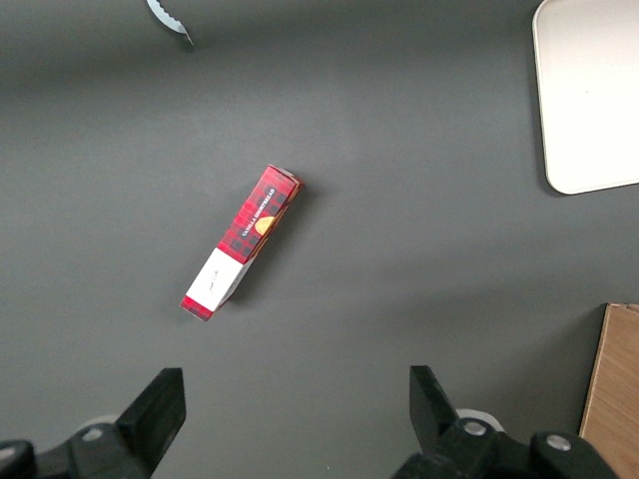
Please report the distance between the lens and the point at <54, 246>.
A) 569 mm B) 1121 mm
A) 569 mm
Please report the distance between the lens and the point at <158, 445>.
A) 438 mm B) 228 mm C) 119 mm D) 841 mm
C) 119 mm
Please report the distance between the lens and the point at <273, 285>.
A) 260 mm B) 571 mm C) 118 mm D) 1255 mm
B) 571 mm
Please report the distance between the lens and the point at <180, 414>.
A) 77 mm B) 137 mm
B) 137 mm
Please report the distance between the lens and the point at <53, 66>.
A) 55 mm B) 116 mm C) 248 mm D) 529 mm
D) 529 mm
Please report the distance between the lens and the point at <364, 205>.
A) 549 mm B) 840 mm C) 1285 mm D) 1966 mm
A) 549 mm
